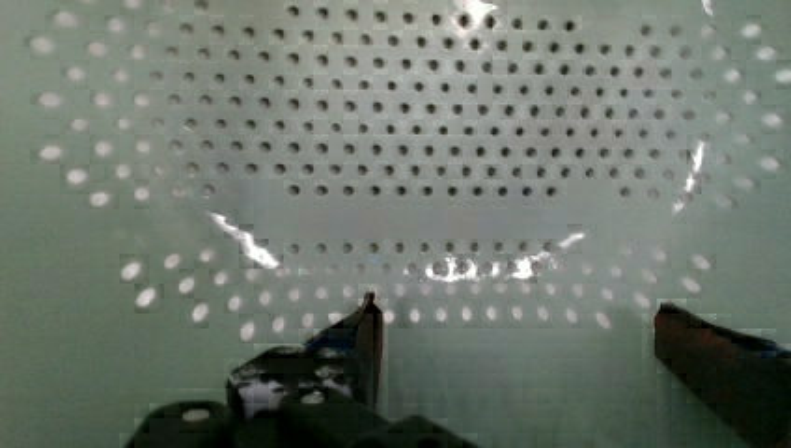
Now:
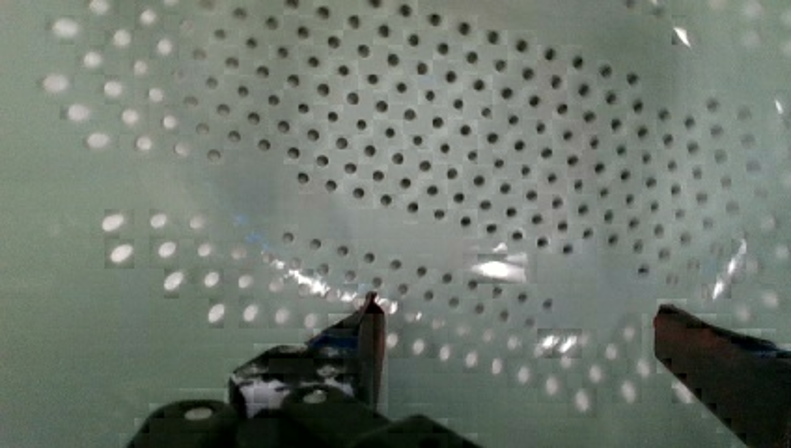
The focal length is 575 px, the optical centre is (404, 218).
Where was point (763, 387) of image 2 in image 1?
on the gripper
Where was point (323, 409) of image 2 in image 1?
on the gripper
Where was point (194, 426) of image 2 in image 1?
on the gripper
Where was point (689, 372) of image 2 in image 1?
on the gripper
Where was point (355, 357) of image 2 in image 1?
on the gripper
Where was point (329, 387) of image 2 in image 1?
on the gripper
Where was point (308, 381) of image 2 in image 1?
on the gripper
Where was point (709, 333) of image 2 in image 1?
on the gripper
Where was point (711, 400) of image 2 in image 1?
on the gripper
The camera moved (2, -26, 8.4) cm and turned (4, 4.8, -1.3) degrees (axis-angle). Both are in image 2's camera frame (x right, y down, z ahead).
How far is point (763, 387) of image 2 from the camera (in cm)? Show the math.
In image 1: it moves with the camera, so can't triangulate
Estimated depth ≈ 12.2 cm
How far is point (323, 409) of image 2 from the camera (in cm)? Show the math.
In image 1: it moves with the camera, so can't triangulate
Estimated depth ≈ 9.9 cm
